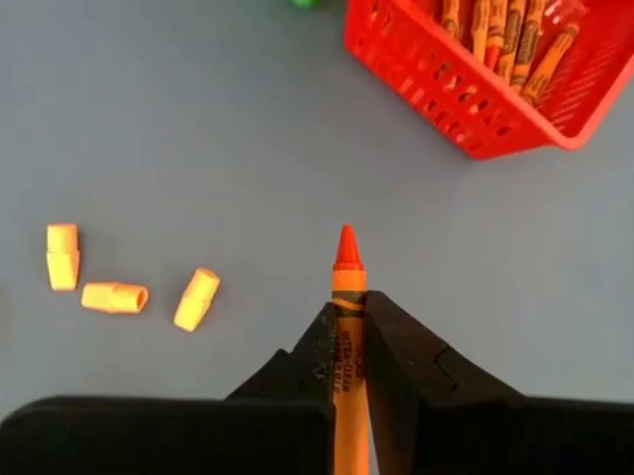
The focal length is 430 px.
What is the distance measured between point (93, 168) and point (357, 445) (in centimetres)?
14.9

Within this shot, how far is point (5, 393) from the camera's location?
147mm

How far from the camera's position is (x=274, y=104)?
0.645 feet

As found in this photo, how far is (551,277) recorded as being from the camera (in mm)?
214

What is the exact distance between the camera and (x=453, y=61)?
161 mm

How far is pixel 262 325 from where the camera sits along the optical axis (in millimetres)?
175

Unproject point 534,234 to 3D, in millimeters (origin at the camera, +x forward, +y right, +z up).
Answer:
(217, 107, 2)

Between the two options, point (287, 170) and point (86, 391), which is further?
point (287, 170)

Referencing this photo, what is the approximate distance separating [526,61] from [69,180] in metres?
0.22

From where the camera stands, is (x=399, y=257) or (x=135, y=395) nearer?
(x=135, y=395)

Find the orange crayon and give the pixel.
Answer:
(346, 345)

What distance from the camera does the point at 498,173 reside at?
0.22 metres

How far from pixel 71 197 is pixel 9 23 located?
0.08 m

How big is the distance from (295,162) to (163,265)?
0.07 m

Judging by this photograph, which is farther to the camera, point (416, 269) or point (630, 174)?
point (630, 174)

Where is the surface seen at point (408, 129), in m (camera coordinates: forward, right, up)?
(0.211, 0.044, 0.052)

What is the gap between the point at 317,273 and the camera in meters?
0.19

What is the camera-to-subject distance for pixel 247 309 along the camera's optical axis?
17.5 centimetres
